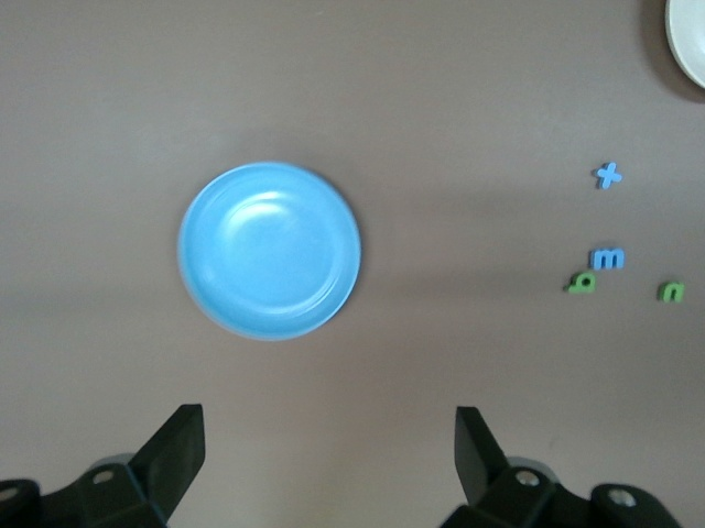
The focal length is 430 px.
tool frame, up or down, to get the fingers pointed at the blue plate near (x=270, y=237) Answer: up
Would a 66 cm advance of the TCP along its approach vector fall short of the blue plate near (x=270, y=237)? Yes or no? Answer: no
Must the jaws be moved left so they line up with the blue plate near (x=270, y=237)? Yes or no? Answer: yes
